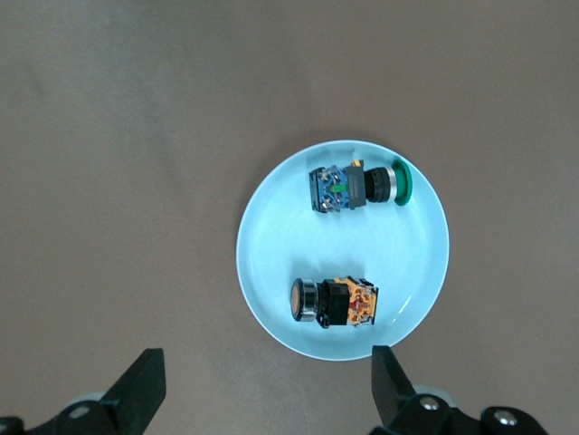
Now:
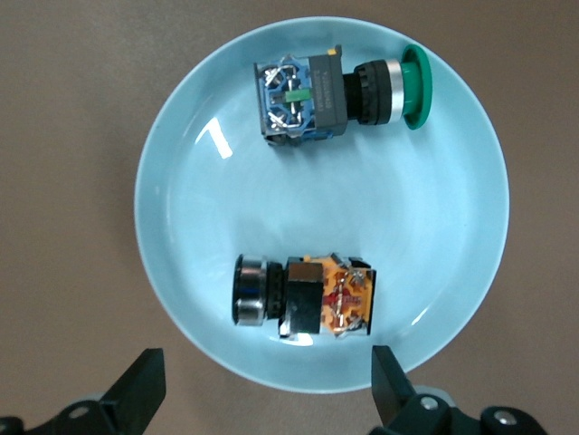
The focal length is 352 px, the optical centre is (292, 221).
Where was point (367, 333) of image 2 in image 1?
[372, 324]
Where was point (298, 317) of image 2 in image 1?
[334, 316]
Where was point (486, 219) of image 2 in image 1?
[436, 256]
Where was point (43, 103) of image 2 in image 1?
[167, 180]
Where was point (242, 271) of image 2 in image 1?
[304, 289]
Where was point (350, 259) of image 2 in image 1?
[361, 280]
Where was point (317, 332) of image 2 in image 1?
[345, 324]
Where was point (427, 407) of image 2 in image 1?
on the gripper
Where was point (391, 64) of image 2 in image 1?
[389, 171]
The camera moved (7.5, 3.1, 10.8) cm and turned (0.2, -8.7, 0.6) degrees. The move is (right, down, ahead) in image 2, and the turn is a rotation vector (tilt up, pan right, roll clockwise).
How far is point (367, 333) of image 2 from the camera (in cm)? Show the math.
Same point in image 1: (372, 324)
Lens distortion: small
Corrected for the turn = (372, 324) rotated by (-0.2, 8.7, -0.6) degrees = (432, 329)
Shift in x = 432 - 367 = 65 px
Pixels from centre = 432 - 292 = 140 px
Depth = (focal length * move right - pixels from centre * move ahead) / shift = (352 * 7.5 - 140 * 10.8) / 65 = (2640 - 1512) / 65 = 1128 / 65 = 17.4 cm
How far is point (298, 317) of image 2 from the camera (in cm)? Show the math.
Same point in image 1: (334, 316)
Lens distortion: small
Corrected for the turn = (334, 316) rotated by (-0.2, 8.7, -0.6) degrees = (391, 320)
Shift in x = 391 - 298 = 93 px
Pixels from centre = 391 - 292 = 99 px
Depth = (focal length * move right - pixels from centre * move ahead) / shift = (352 * 7.5 - 99 * 10.8) / 93 = (2640 - 1069.2) / 93 = 1570.8 / 93 = 16.9 cm
